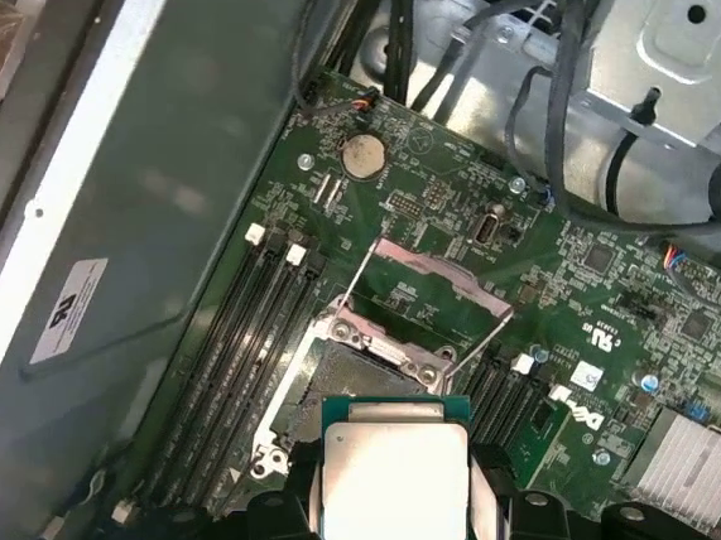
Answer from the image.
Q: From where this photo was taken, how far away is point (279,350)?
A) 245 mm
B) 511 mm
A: A
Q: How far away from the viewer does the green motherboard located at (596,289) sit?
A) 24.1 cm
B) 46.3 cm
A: A
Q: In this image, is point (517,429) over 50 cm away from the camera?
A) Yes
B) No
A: B
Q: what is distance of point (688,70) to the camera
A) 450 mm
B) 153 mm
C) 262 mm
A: B
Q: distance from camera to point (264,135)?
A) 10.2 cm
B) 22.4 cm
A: B
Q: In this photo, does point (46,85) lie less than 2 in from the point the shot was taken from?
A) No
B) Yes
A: A
